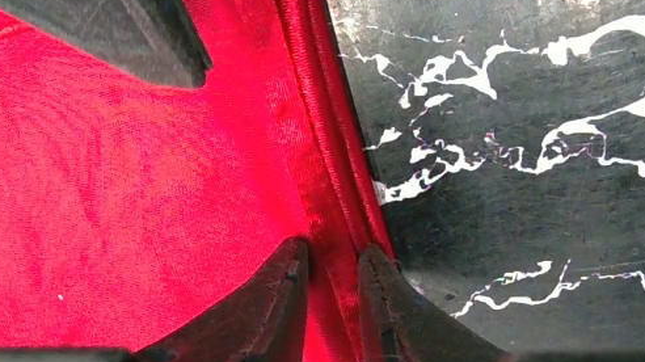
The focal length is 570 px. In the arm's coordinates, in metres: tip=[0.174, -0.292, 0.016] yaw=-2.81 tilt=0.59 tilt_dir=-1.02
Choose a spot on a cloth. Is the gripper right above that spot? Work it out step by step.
Cloth: at (42, 200)
Spot straight below the gripper: (330, 252)
Gap right in the picture ≈ -0.085 m
Gap up in the picture ≈ 0.008 m
Picture right, in the arm's axes = (cos(yaw), sin(yaw)) = (cos(-2.81), sin(-2.81)) = (-0.946, -0.326)
Picture up, in the arm's axes = (-sin(yaw), cos(yaw)) = (0.326, -0.946)
Move = gap right × picture right + gap up × picture up = -0.085 × (-0.946, -0.326) + 0.008 × (0.326, -0.946) = (0.083, 0.020) m
Target = tip + move = (0.174, -0.292) + (0.083, 0.020) = (0.257, -0.272) m
Distance to move = √(0.083² + 0.020²) = 0.085 m
Lined up (within 0.02 m)? 0.085 ≥ 0.02, so no
